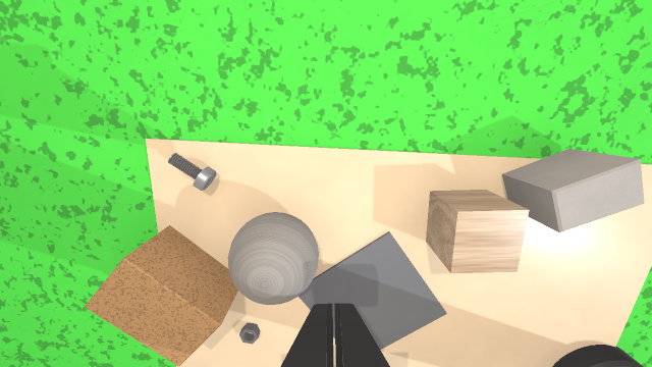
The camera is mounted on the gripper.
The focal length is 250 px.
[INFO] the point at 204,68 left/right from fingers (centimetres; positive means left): +9.7
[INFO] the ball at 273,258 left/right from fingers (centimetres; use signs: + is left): +3.7
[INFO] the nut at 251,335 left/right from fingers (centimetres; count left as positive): +7.9
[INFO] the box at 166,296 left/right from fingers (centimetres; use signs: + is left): +11.6
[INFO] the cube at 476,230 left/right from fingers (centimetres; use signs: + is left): -9.8
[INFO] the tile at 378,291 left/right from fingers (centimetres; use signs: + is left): -4.4
